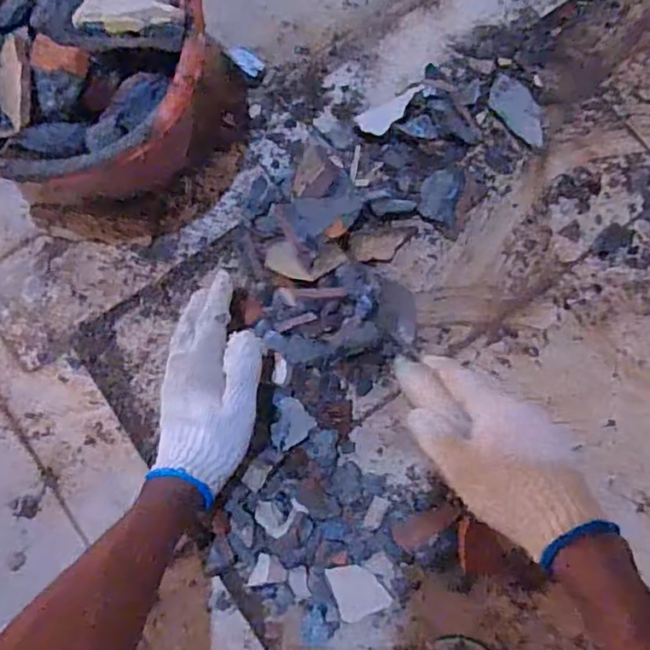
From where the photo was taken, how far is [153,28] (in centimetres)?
46.9

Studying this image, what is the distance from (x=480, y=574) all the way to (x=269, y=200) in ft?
1.307

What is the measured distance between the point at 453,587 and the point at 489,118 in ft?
1.478

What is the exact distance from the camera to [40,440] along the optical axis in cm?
57.2

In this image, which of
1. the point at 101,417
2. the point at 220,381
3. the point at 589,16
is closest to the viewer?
the point at 220,381

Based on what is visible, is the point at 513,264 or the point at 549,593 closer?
the point at 549,593

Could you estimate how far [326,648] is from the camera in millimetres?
541

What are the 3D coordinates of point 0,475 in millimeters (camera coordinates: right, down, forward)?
(-297, 138, 566)

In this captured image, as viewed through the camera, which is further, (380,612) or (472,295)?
(472,295)

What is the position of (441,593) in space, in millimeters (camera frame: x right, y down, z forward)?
(102, 235, 541)

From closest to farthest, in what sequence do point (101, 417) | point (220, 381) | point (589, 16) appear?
1. point (220, 381)
2. point (101, 417)
3. point (589, 16)

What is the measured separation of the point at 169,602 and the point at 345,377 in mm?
252

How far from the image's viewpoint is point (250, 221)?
23.94 inches

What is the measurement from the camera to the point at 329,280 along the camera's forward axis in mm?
568

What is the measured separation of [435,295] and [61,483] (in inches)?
15.39

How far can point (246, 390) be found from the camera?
501mm

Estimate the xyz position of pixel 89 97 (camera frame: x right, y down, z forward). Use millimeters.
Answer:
(-188, -181, 494)

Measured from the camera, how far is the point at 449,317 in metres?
0.601

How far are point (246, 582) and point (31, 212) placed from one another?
16.02 inches

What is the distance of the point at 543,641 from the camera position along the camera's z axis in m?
0.533

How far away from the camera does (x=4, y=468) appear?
22.33 inches

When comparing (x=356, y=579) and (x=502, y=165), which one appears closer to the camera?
(x=356, y=579)

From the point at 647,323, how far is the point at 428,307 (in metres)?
0.209
